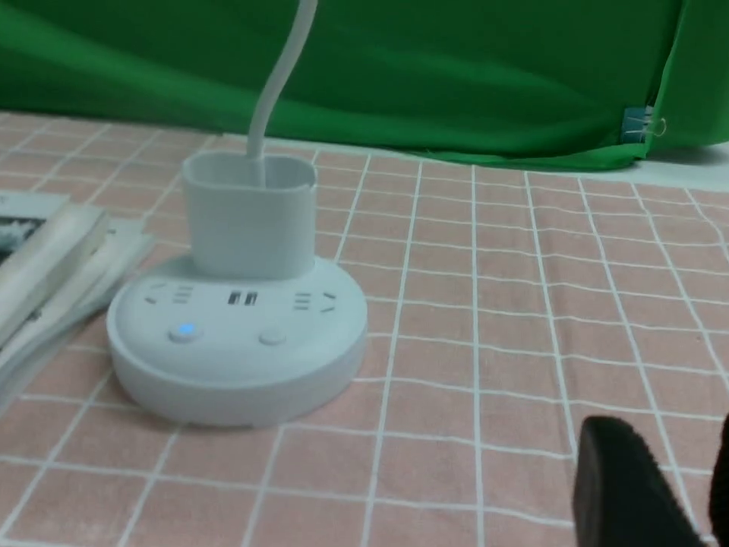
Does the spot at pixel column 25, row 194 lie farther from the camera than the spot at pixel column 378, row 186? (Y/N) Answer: N
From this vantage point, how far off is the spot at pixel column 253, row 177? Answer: 37.3 cm
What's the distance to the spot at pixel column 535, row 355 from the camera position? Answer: 39.4 cm
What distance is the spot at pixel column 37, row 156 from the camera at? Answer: 55.8 cm
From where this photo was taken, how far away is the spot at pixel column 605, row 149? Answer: 61.9 cm
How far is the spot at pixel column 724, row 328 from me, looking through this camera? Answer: 42.5 cm
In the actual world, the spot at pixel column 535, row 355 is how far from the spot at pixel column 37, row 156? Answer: 41.4 cm
